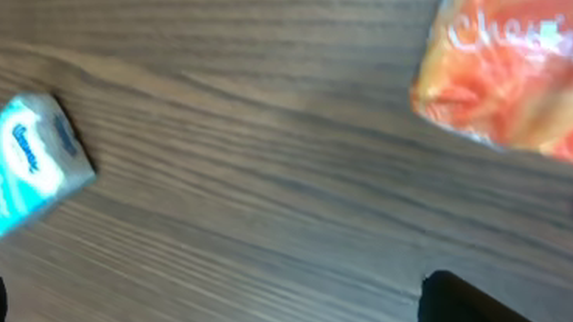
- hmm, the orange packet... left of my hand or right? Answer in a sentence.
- From the hand's current position, the orange packet is to the right.
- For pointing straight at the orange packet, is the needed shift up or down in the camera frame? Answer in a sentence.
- The gripper, to aim squarely at the orange packet, must move in the image up.
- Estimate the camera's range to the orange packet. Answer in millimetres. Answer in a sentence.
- Seen from the camera, the orange packet lies at a depth of 145 millimeters.
